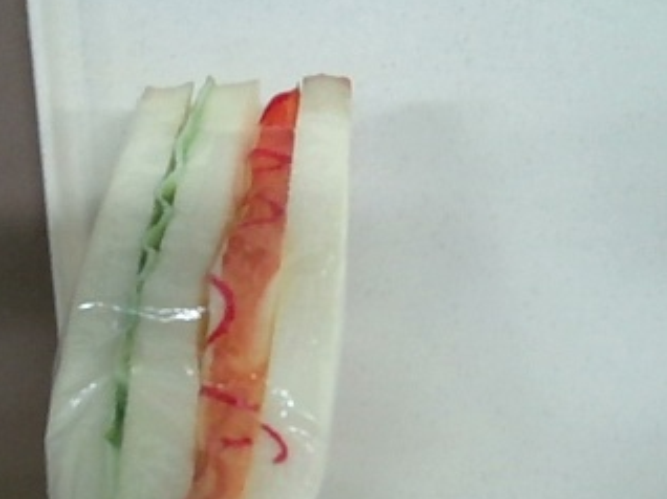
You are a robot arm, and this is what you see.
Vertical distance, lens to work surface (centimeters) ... 22.7
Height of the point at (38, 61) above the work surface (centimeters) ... 0.0
